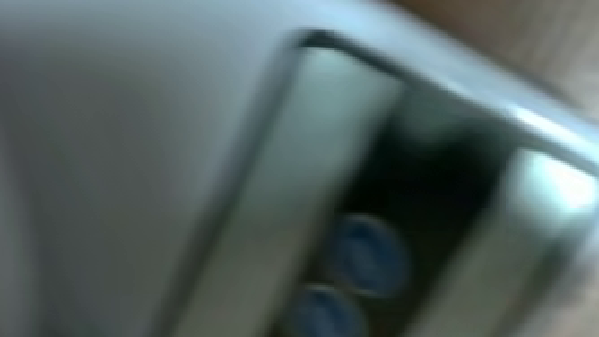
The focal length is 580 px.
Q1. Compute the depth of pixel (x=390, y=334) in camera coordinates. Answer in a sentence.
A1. Pixel (x=390, y=334) appears at a camera distance of 3.8 inches.

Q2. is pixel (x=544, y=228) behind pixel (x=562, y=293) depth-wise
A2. No.

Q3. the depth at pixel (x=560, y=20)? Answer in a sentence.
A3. The range from the camera to pixel (x=560, y=20) is 3.7 inches.

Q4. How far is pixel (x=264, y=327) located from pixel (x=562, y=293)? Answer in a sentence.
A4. The 3D distance between pixel (x=264, y=327) and pixel (x=562, y=293) comes to 2.4 inches.

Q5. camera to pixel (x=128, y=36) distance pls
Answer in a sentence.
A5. From the lens, pixel (x=128, y=36) is about 3.2 inches away.

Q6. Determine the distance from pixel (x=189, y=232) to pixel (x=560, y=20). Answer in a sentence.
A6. The real-world distance between pixel (x=189, y=232) and pixel (x=560, y=20) is approximately 2.7 inches.

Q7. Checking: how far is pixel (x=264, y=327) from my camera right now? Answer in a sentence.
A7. In this image, the depth of pixel (x=264, y=327) is roughly 3.8 inches.

